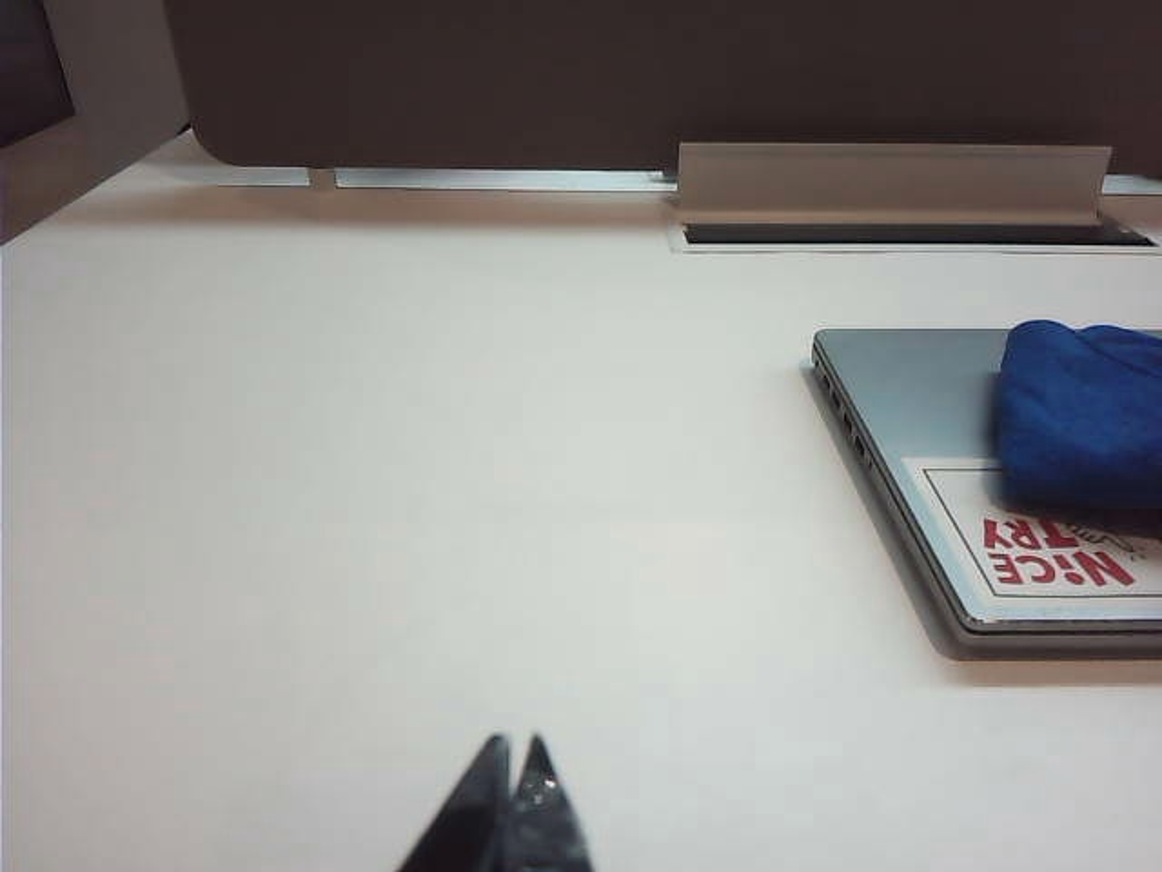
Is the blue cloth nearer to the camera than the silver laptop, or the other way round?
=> the silver laptop
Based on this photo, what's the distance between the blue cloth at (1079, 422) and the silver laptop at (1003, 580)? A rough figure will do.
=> 94mm
